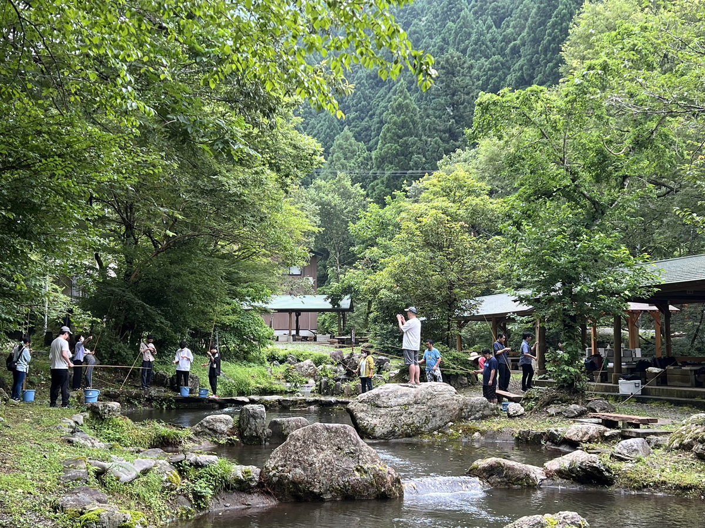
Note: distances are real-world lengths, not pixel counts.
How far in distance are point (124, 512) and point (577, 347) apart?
36.1 ft

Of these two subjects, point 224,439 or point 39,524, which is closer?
point 39,524

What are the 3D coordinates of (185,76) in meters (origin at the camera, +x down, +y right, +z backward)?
(-3.96, -3.52, -12.52)

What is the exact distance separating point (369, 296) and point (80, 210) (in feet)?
63.6

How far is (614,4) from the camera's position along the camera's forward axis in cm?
3009

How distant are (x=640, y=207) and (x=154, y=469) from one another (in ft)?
74.7

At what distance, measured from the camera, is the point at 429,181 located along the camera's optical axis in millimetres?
31406

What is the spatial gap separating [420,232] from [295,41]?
17950mm

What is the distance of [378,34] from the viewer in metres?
5.03

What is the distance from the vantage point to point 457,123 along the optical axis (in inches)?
2458

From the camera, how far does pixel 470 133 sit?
60.6ft

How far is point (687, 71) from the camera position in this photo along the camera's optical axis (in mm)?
17375

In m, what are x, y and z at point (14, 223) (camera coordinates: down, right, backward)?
(-0.54, -4.50, -7.93)

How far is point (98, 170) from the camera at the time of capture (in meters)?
7.76

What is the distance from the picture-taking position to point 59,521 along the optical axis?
17.1 ft

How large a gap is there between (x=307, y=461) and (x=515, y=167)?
12.9 meters

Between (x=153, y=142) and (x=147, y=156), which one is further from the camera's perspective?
(x=153, y=142)

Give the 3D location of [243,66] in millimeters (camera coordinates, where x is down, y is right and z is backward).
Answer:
(-2288, -1263, -6895)

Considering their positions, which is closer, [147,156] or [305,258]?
[147,156]

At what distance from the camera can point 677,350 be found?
25375mm

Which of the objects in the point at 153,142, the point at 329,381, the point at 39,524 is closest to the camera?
the point at 39,524

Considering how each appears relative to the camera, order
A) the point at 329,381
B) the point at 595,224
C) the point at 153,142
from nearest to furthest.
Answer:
the point at 153,142 → the point at 595,224 → the point at 329,381

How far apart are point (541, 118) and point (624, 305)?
247 inches
